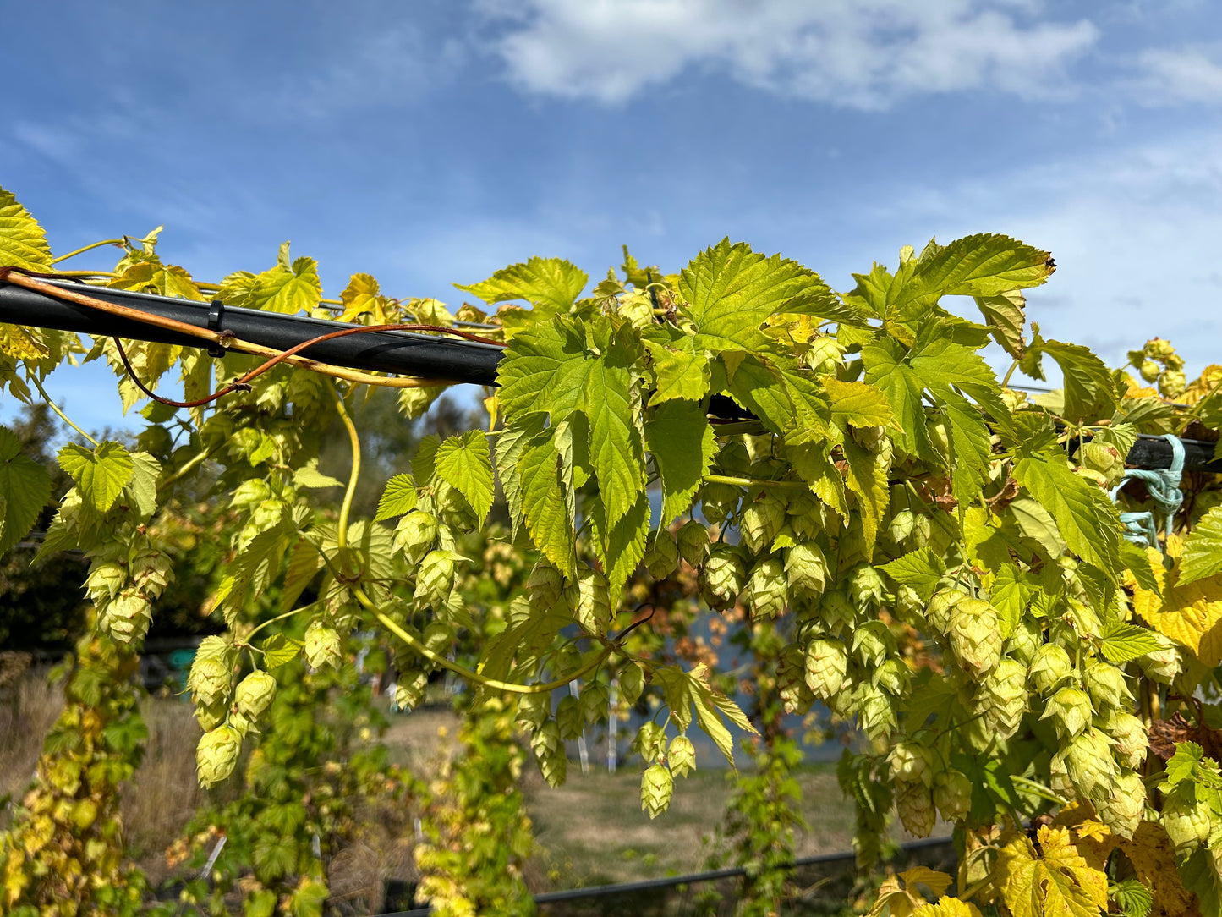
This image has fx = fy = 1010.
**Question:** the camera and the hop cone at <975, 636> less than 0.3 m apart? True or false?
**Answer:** false

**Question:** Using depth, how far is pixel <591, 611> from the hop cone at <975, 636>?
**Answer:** 0.21 m

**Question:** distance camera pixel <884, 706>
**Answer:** 0.60 m

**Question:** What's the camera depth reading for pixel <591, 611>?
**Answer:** 0.56 m

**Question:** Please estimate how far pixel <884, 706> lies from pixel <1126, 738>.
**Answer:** 0.17 m

